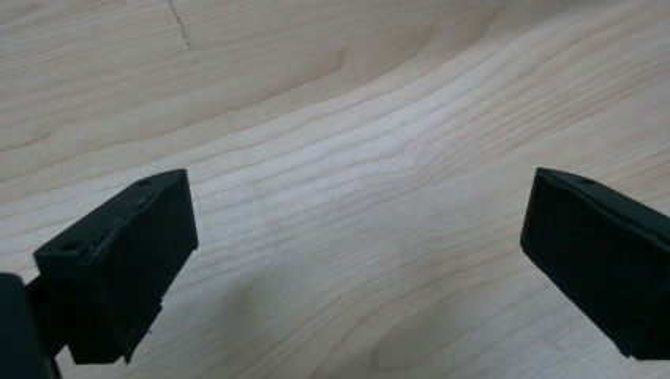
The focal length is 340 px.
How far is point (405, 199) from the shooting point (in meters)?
0.136

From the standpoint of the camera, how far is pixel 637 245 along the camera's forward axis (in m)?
0.060

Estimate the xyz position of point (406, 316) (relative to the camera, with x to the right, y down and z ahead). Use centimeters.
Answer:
(2.4, 4.3, 11.6)

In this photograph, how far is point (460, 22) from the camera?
0.192 m

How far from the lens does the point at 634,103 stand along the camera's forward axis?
0.167 meters

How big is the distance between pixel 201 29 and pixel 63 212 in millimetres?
112

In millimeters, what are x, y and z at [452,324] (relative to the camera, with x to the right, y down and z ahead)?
(40, 45, 115)

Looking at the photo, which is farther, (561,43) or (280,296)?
(561,43)

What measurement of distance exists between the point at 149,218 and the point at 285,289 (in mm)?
60

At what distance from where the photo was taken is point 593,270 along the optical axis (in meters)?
0.070

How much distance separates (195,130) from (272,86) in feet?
0.135

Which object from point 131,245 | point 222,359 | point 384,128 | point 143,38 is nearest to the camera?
point 131,245

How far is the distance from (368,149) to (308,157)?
0.026 meters

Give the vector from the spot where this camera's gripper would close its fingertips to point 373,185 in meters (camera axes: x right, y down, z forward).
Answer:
(0.006, -0.004, 0.027)

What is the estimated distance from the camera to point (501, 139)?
153 millimetres

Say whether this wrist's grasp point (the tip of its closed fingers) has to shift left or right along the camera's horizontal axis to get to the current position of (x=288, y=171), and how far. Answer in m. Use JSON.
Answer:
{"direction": "left", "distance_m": 0.029}

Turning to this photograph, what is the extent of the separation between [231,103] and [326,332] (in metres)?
0.106

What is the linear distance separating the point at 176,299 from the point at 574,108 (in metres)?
0.192

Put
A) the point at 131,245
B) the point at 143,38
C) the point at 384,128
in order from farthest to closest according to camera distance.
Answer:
the point at 143,38, the point at 384,128, the point at 131,245

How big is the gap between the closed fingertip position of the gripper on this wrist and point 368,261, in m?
0.027

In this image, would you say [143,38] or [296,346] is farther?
[143,38]

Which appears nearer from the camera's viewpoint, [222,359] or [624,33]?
[222,359]

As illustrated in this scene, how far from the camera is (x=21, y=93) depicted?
153mm

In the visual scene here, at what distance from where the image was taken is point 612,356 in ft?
0.367

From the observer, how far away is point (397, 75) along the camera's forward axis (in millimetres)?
169

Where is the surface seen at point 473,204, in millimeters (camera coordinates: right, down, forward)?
(55, 6, 137)

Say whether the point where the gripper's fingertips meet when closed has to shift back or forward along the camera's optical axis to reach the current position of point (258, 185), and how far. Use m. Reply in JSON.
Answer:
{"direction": "forward", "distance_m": 0.025}
